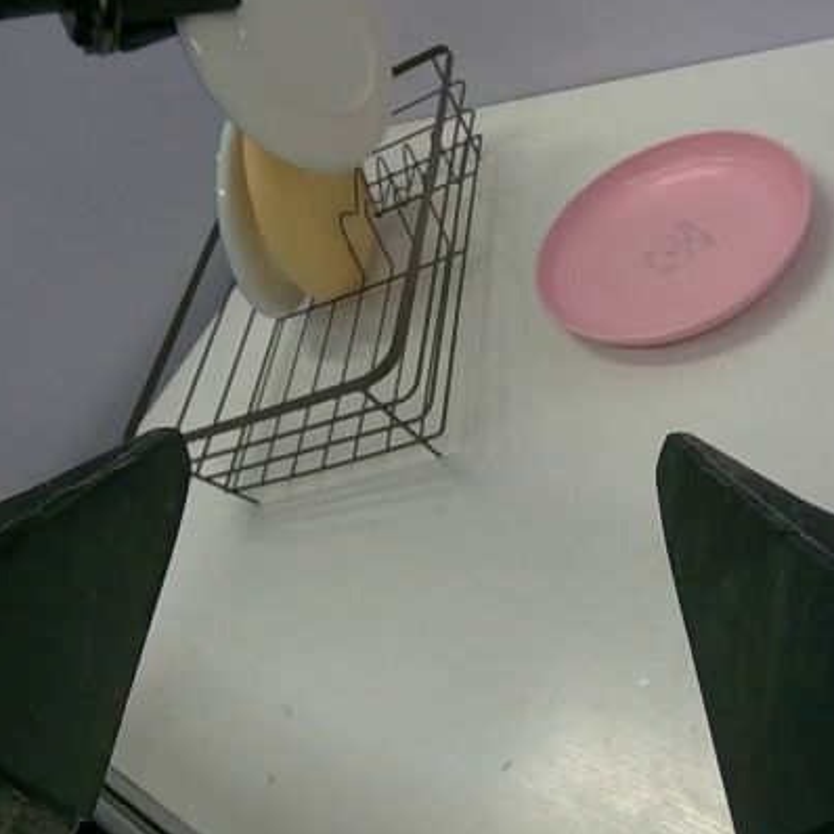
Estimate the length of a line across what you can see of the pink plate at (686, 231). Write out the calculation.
Real span ≈ 19.5 cm
Edges: (553, 313), (801, 164)
Apparent span = √((801 − 553)² + (313 − 164)²) = 289 px
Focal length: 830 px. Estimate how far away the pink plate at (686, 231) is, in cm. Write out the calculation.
Depth = focal length × real span ÷ apparent span = 830 × 19.5 ÷ 289 = 56.0 cm
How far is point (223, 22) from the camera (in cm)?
53.6
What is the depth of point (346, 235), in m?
0.719
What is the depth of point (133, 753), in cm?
56.5
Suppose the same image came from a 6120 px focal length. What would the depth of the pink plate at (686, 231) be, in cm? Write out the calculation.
Depth = focal length × real span ÷ apparent span = 6120 × 19.5 ÷ 289 = 412.9 cm
